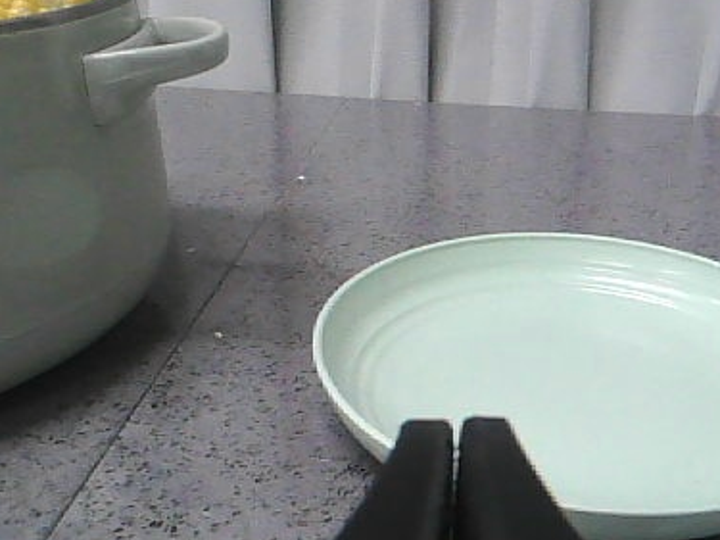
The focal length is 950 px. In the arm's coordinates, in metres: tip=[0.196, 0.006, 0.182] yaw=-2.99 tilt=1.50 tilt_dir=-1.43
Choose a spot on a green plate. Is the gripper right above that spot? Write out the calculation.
Green plate: at (615, 379)
Going straight down, the gripper lands: below the picture
Offset right in the picture: about 0.071 m
Offset up in the picture: about 0.211 m
Picture right, in the arm's axes = (cos(yaw), sin(yaw)) = (cos(-2.99), sin(-2.99)) = (-0.989, -0.151)
Picture up, in the arm's axes = (-sin(yaw), cos(yaw)) = (0.151, -0.989)
Move = offset right * picture right + offset up * picture up = 0.071 * (-0.989, -0.151) + 0.211 * (0.151, -0.989) = (-0.038, -0.219) m
Goal = tip + move = (0.196, 0.006) + (-0.038, -0.219) = (0.158, -0.213) m
Distance to move = sqrt((-0.038)^2 + (-0.219)^2) = 0.222 m
Lined up (within 0.02 m)? 0.222 >= 0.02, so no
